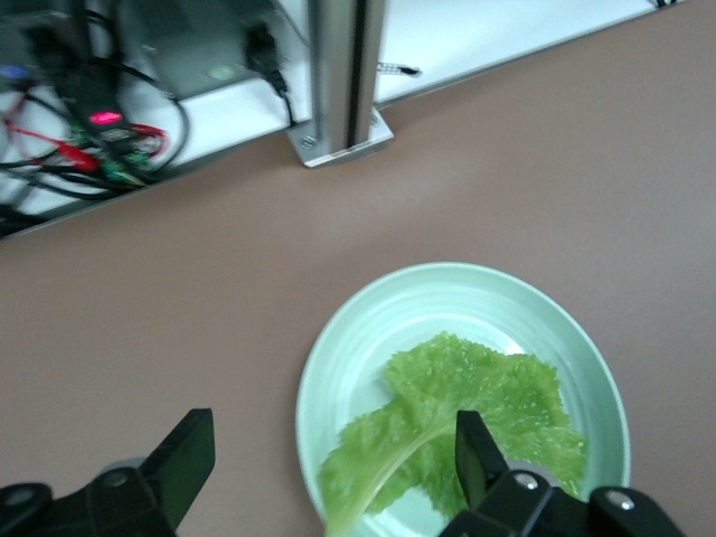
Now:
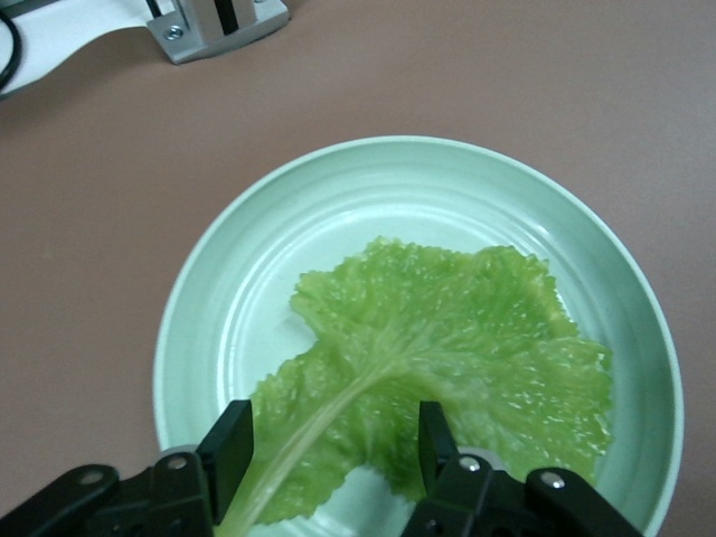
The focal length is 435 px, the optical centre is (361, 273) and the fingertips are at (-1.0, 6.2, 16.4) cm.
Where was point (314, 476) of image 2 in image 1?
[386, 489]
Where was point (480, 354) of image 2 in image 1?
[503, 427]
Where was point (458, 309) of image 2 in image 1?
[492, 395]
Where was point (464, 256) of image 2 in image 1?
[500, 355]
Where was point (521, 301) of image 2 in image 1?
[534, 392]
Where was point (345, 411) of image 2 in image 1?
[414, 452]
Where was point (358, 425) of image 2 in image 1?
[419, 462]
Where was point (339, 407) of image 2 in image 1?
[413, 451]
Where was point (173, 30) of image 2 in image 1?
[307, 140]
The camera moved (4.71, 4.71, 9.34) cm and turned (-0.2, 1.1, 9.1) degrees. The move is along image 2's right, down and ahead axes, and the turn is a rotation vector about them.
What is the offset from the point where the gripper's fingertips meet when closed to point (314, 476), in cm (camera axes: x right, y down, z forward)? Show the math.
Same point in image 1: (386, 489)
Lens distortion: small
With the camera's turn undone = (386, 489) rotated by (0.2, -1.1, -9.1) degrees = (411, 481)
Parallax in x = 411 − 314 = 97 px
Pixels from centre = 411 − 361 = 50 px
Depth = (focal length × move right − pixels from centre × move ahead) / parallax = (435 × 4.71 − 50 × 9.34) / 97 = (2048.85 − 467) / 97 = 1581.85 / 97 = 16.3 cm
Right of the camera = (x − centre x) × depth / focal length = (314 − 361) × 16.3 / 435 = -1.8 cm
Down from the camera = (y − centre y) × depth / focal length = (476 − 273) × 16.3 / 435 = 7.6 cm
Offset = (right, down, depth) − fingertips = (-1.8, 7.6, 16.3) − (-1.0, 6.2, 16.4) = (-0.8, 1.4, -0.1) cm
If I closed now, would that point be between the fingertips? maybe
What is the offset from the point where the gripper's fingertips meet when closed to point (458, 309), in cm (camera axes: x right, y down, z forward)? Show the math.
Same point in image 1: (492, 395)
Lens distortion: small
With the camera's turn undone = (492, 395) rotated by (0.2, -1.1, -9.1) degrees = (500, 371)
Parallax in y = 371 − 309 = 62 px
Pixels from centre = 371 − 273 = 98 px
Depth = (focal length × move down − pixels from centre × move ahead) / parallax = (435 × 4.71 − 98 × 9.34) / 62 = (2048.85 − 915.32) / 62 = 1133.53 / 62 = 18.3 cm
Right of the camera = (x − centre x) × depth / focal length = (458 − 361) × 18.3 / 435 = 4.1 cm
Down from the camera = (y − centre y) × depth / focal length = (309 − 273) × 18.3 / 435 = 1.5 cm
Offset = (right, down, depth) − fingertips = (4.1, 1.5, 18.3) − (-1.0, 6.2, 16.4) = (5.1, -4.7, 1.9) cm
If I closed now, would that point be between the fingertips? no
